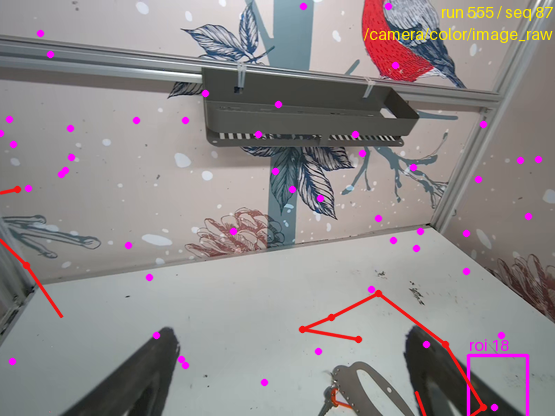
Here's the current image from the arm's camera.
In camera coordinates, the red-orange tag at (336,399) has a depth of 0.39m.
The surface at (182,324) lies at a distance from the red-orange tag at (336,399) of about 0.31m.
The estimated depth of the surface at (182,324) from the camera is 0.48m.
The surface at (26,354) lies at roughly 0.42m from the camera.
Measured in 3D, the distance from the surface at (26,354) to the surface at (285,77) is 0.63m.
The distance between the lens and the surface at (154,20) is 0.40m.
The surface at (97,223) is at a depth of 0.54m.
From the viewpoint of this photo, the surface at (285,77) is 0.44m away.
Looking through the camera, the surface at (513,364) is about 0.45m away.
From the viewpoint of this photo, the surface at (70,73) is 0.40m away.
